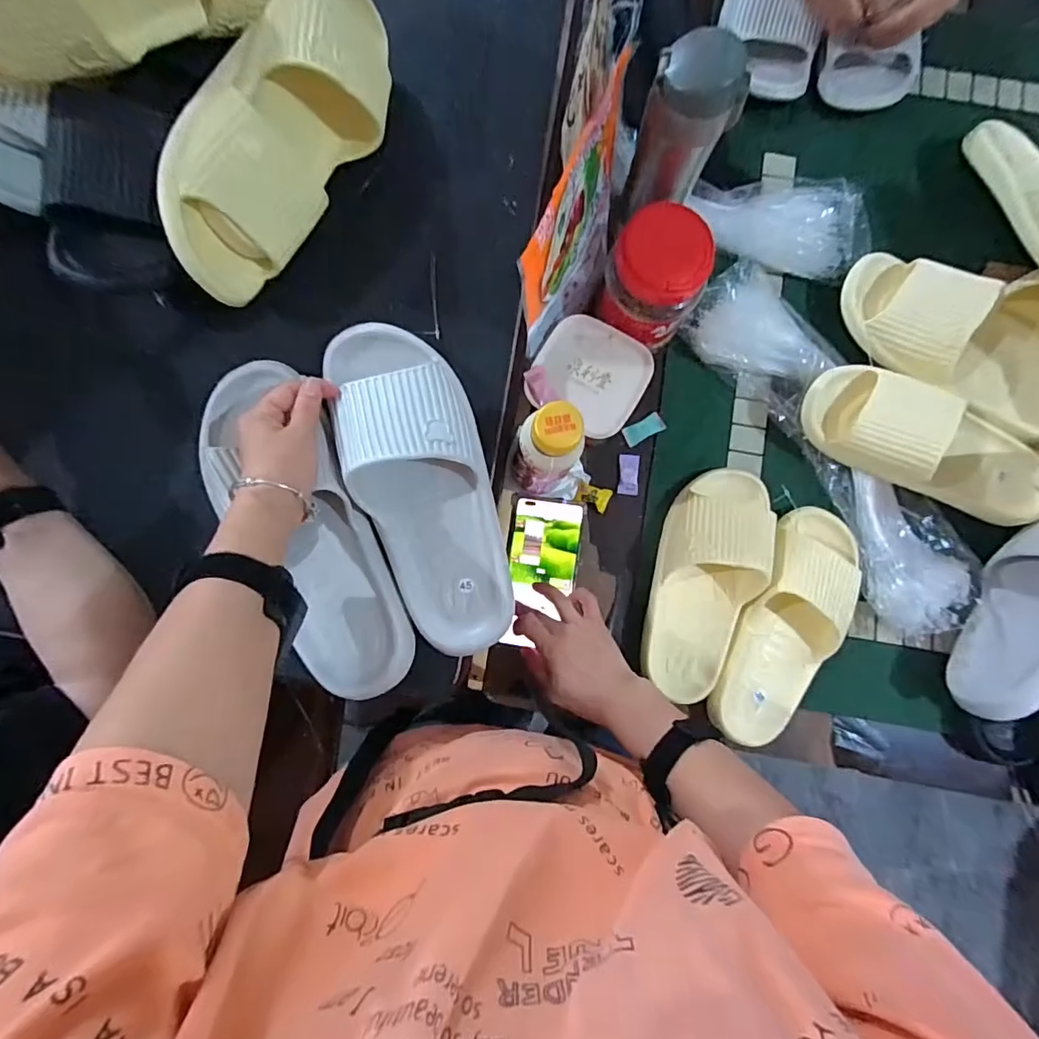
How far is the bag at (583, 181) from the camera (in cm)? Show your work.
Edges: (631, 43), (528, 356)
Physical size across the line of sight: about 29.9 cm
Size in pixels = sqrt((631 - 528)^2 + (356 - 43)^2) = 330 px
Focal length: about 520 px
Distance = focal length * physical size / size in pixels = 520 * 29.9 / 330 = 47.1 cm
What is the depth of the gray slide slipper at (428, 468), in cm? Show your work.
Edges: (375, 322), (458, 656)
Physical size across the line of sight: about 28.3 cm
Size in pixels = sqrt((458 - 375)^2 + (656 - 322)^2) = 344 px
Distance = focal length * physical size / size in pixels = 520 * 28.3 / 344 = 42.8 cm
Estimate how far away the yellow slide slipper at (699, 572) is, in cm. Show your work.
Edges: (732, 469), (688, 705)
Physical size across the line of sight: about 24.6 cm
Size in pixels = sqrt((732 - 688)^2 + (705 - 469)^2) = 240 px
Distance = focal length * physical size / size in pixels = 520 * 24.6 / 240 = 53.3 cm
